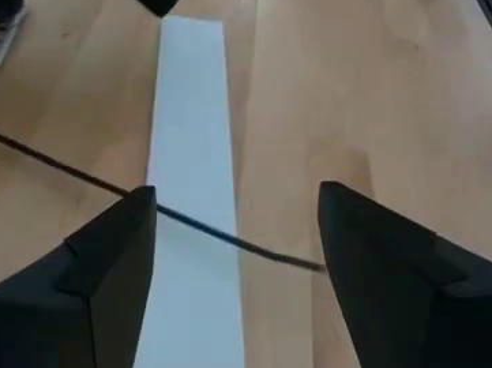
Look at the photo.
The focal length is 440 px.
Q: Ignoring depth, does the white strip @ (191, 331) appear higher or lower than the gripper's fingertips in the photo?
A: lower
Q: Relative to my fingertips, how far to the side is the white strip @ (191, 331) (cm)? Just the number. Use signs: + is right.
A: -1.1
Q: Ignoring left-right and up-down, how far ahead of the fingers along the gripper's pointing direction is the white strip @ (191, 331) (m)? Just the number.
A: 0.066
